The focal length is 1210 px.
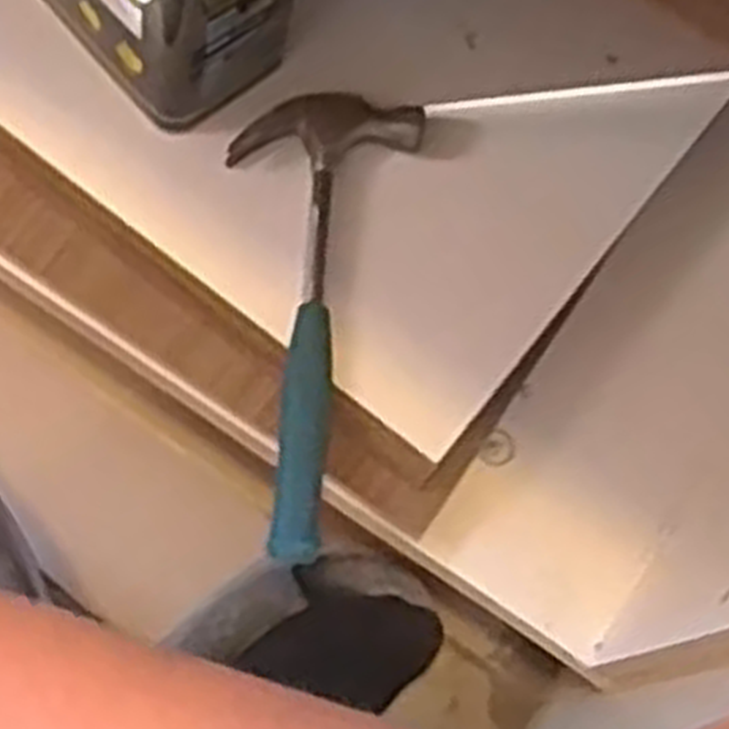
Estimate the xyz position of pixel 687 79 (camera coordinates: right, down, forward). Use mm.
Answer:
(176, -158, 727)

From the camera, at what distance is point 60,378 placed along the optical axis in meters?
0.799

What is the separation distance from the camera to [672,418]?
692 millimetres

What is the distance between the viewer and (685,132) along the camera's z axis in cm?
71.1

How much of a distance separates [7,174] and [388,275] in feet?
0.709

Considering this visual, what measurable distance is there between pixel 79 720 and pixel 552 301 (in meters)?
0.494

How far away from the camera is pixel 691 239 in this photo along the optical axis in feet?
2.442

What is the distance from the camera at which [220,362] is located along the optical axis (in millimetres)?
644

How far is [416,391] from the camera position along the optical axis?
0.634m

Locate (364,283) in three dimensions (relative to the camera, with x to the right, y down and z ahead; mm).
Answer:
(-2, -42, 651)

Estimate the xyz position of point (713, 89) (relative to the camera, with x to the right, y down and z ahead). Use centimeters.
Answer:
(19.0, -15.1, 72.4)

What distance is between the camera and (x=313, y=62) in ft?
2.240

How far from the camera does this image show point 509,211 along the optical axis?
2.226 ft

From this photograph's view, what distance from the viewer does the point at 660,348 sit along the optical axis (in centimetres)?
71.3

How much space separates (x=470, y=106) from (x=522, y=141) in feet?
0.114

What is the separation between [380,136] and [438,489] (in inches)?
7.43
